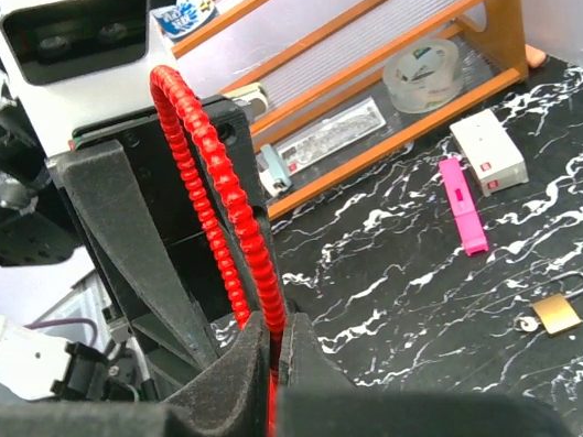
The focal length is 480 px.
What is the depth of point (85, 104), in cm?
16.5
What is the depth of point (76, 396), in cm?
54.4
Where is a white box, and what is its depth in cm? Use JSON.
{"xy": [487, 145], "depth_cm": 59.4}
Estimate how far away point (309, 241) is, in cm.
68.5
